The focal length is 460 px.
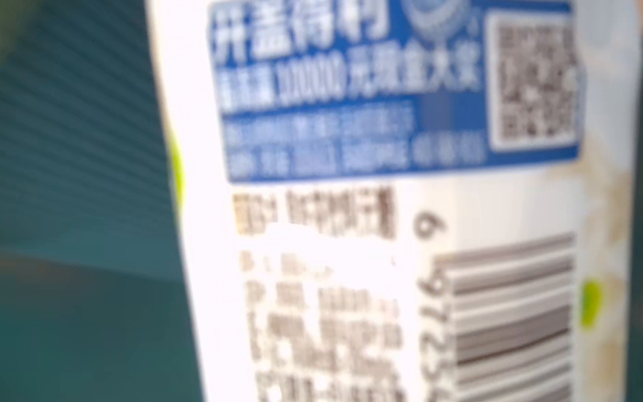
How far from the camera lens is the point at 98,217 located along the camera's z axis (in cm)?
25.2

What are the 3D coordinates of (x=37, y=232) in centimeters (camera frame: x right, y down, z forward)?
(-12.7, 1.5, 24.6)

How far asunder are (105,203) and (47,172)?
31 millimetres

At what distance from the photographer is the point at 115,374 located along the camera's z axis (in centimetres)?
41.0

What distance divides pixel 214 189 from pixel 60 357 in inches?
18.38

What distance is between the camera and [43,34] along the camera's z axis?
192 millimetres

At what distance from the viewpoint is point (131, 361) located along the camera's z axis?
404mm

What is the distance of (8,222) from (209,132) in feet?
0.69

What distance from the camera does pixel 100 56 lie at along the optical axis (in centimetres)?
20.9

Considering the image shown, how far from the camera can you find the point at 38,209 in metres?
0.23

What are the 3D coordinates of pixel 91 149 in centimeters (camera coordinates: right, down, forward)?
(-9.4, -1.9, 22.4)

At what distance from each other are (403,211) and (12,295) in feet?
1.90

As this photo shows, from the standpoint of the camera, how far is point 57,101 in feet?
0.67

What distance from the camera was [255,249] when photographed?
0.06 meters

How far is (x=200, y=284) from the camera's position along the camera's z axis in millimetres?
64

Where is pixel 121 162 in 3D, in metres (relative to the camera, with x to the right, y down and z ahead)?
(-0.087, -0.015, 0.236)

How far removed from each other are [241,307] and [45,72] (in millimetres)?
172
